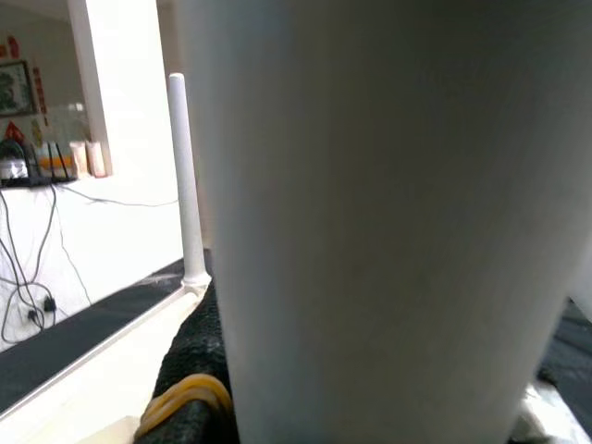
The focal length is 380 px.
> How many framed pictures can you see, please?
There is one framed picture visible.
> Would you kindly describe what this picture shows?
A large, smooth grey object fills much of the view close to the camera, with a thin white post, a white wall, dark cables and a framed picture in the background to the left.
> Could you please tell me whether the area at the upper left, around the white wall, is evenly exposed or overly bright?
Overly bright, with washed-out white areas.
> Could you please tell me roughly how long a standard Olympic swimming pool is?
An Olympic swimming pool is 50 metres long.
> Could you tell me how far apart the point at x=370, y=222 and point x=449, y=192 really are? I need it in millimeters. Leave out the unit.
10
